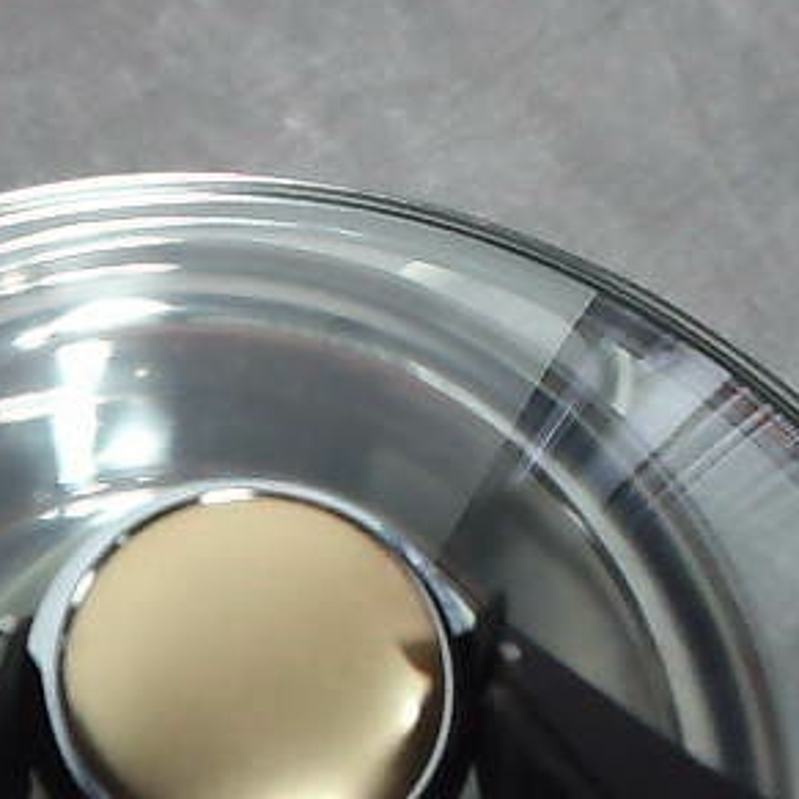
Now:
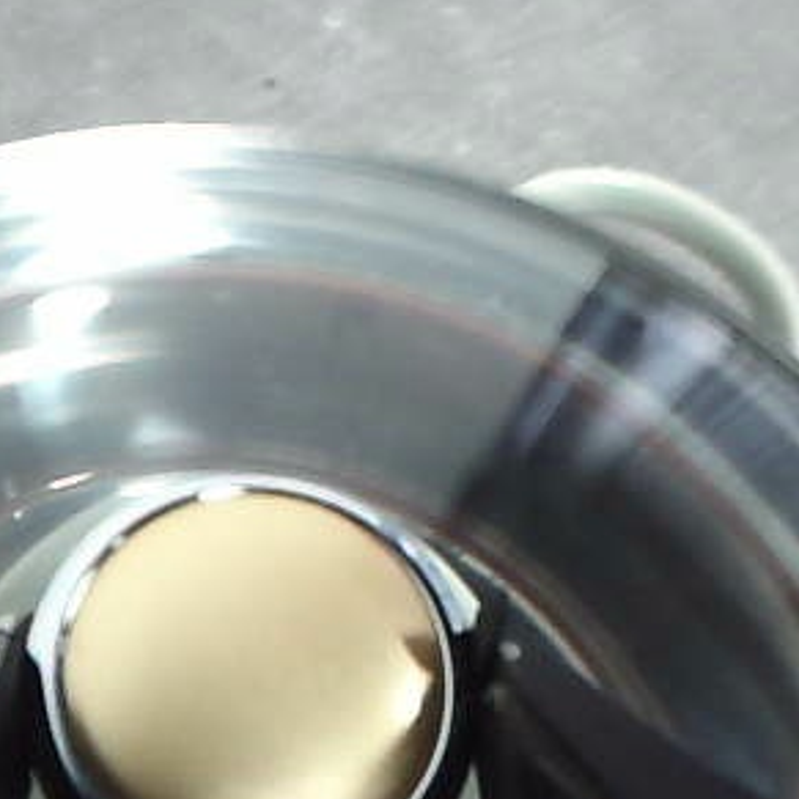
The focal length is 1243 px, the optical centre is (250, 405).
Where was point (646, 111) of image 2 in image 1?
[556, 195]
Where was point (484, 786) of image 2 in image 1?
on the gripper
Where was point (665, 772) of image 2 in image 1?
on the gripper
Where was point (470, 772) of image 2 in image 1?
on the gripper
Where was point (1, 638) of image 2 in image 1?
on the gripper
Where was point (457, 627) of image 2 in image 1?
on the gripper
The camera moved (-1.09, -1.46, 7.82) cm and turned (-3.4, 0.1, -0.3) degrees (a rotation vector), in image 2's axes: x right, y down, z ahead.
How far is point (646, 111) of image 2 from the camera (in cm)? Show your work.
In image 1: (556, 195)
Lens distortion: small
Without the rotation = (556, 195) rotated by (3.4, -0.1, 0.3) degrees = (559, 120)
Shift in x = 559 - 646 = -87 px
Pixels from centre = 559 - 250 = 309 px
Depth = (focal length * move right - pixels from centre * move ahead) / shift = (1243 * (-1.09) - 309 * 7.82) / (-87) = (-1354.87 - 2416.38) / (-87) = -3771.25 / (-87) = 43.3 cm
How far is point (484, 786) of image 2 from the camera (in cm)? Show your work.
In image 1: it moves with the camera, so can't triangulate
Estimated depth ≈ 11.6 cm
